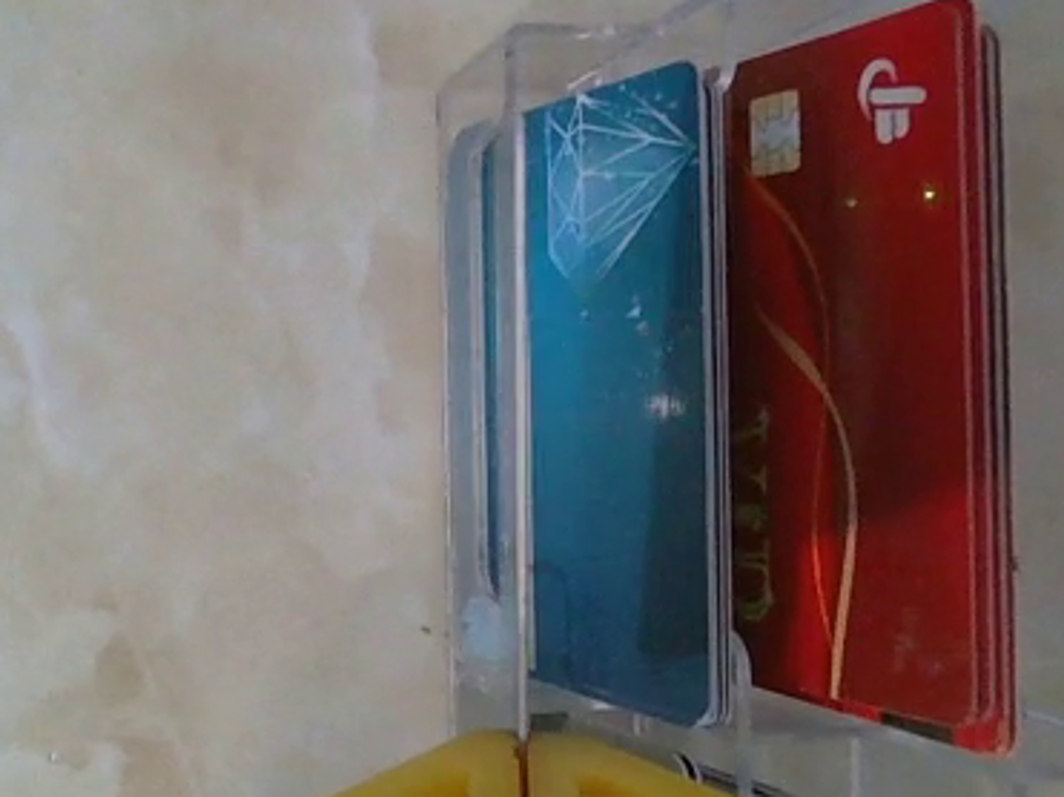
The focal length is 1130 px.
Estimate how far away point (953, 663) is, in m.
0.131
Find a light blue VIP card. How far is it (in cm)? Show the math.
Location: (629, 480)
Opposite edges: (617, 85), (632, 710)
Span in pixels = sqrt((632 - 617)^2 + (710 - 85)^2) = 625 px
True span: about 8.6 cm
Depth = focal length * true span / span in pixels = 1130 * 8.6 / 625 = 15.5 cm
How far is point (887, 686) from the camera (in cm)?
13.8
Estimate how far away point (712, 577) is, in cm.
14.4
